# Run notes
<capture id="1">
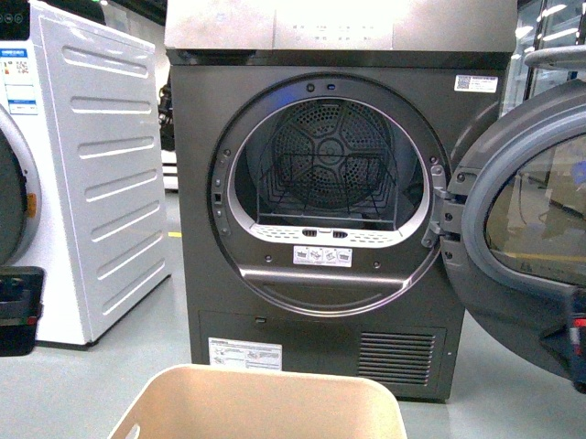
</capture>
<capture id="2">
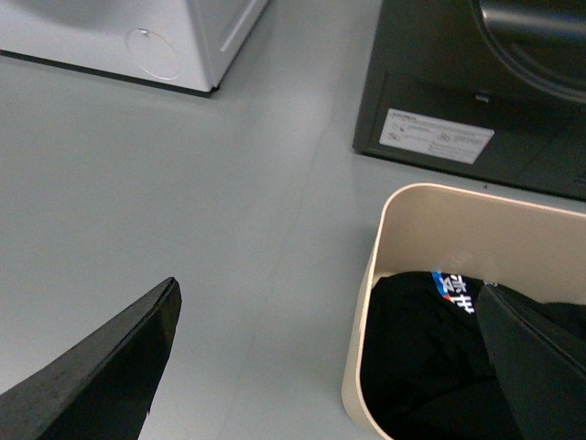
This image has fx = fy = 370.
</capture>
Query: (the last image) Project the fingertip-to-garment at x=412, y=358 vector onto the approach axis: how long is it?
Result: Something like 23.6 centimetres.
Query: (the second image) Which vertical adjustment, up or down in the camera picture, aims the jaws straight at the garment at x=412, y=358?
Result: Down, in the image.
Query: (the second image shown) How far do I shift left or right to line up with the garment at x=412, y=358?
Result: 14.3 centimetres to the right to line up with the garment at x=412, y=358.
